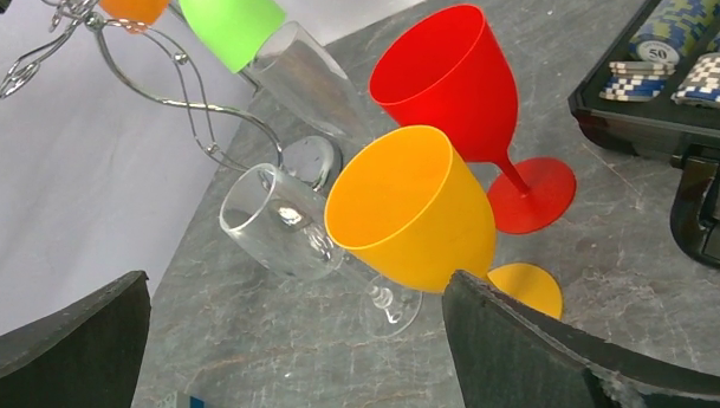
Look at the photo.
pixel (203, 225) depth from viewpoint ... 78.8cm
pixel (556, 200) depth from viewpoint ... 41.9cm
depth offset pixel (417, 328) relative to pixel (414, 243) ... 16.3cm
range to pixel (682, 353) ... 31.1cm
depth reading for pixel (616, 153) ... 41.2cm
depth at pixel (207, 164) ... 94.8cm
